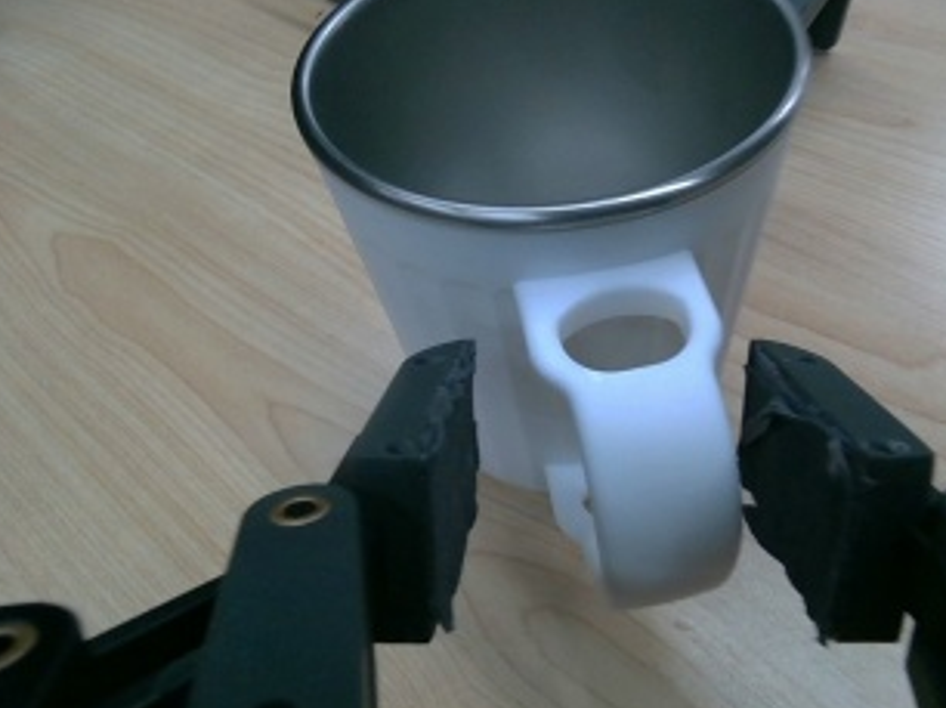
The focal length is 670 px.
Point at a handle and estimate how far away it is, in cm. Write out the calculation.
Pixel: (644, 490)
Edges: (612, 271), (667, 597)
Apparent size = sqrt((667 - 612)^2 + (597 - 271)^2) = 331 px
Real size: about 4.7 cm
Depth = focal length * real size / apparent size = 670 * 4.7 / 331 = 9.5 cm
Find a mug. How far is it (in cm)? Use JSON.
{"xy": [545, 119], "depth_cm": 14.8}
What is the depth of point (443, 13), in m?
0.136
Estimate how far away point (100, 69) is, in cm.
31.5
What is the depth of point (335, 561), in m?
0.060
